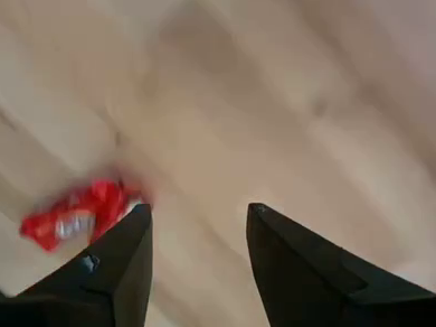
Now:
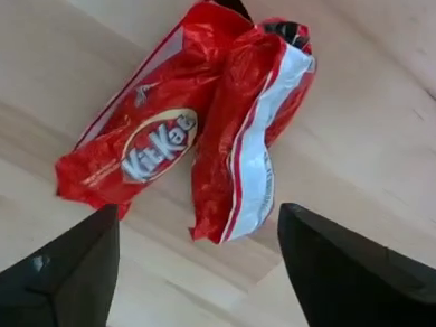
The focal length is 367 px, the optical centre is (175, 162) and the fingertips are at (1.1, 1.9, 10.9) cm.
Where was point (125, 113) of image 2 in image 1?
[63, 205]
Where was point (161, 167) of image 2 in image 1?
[74, 233]
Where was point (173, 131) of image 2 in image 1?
[82, 219]
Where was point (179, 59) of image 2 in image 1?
[91, 193]
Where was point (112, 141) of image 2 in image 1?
[54, 215]
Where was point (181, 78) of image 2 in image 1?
[90, 201]
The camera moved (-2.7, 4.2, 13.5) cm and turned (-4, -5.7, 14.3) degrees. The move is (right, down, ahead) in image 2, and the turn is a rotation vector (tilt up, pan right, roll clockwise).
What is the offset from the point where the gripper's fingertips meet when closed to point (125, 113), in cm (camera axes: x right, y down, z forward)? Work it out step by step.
Same point in image 1: (63, 205)
Lens distortion: small
With the camera's turn undone = (63, 205) rotated by (4, 5.7, -14.3) degrees = (113, 200)
Shift in y = 200 - 113 = 87 px
Pixels from centre = 200 - 162 = 38 px
Depth = (focal length × move down - pixels from centre × move ahead) / shift = (367 × 4.2 - 38 × 13.5) / 87 = (1541.4 - 513) / 87 = 1028.4 / 87 = 11.8 cm
Right of the camera = (x - centre x) × depth / focal length = (125 - 175) × 11.8 / 367 = -1.6 cm
Down from the camera = (y - centre y) × depth / focal length = (113 - 162) × 11.8 / 367 = -1.6 cm
Offset = (right, down, depth) - fingertips = (-1.6, -1.6, 11.8) - (1.1, 1.9, 10.9) = (-2.7, -3.5, 0.9) cm
Between the fingers? no
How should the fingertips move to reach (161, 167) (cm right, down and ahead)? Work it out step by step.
Same point in image 1: (74, 233)
Lens distortion: small
With the camera's turn undone = (74, 233) rotated by (4, 5.7, -14.3) degrees = (130, 223)
Shift in y = 223 - 167 = 56 px
Pixels from centre = 223 - 162 = 61 px
Depth = (focal length × move down - pixels from centre × move ahead) / shift = (367 × 4.2 - 61 × 13.5) / 56 = (1541.4 - 823.5) / 56 = 717.9 / 56 = 12.8 cm
Right of the camera = (x - centre x) × depth / focal length = (161 - 175) × 12.8 / 367 = -0.5 cm
Down from the camera = (y - centre y) × depth / focal length = (167 - 162) × 12.8 / 367 = 0.2 cm
Offset = (right, down, depth) - fingertips = (-0.5, 0.2, 12.8) - (1.1, 1.9, 10.9) = (-1.6, -1.7, 1.9) cm
Between the fingers? no
